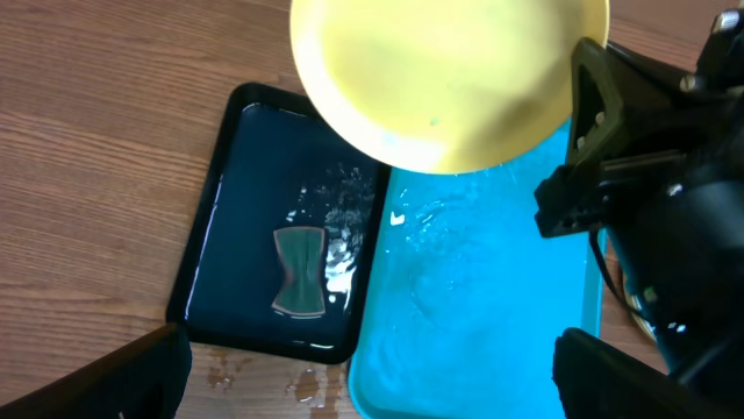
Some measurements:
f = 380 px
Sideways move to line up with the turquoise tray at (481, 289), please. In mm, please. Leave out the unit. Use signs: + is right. 132
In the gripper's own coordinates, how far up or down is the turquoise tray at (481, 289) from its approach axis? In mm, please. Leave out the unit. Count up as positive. -215
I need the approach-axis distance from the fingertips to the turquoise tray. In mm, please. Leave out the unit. 299
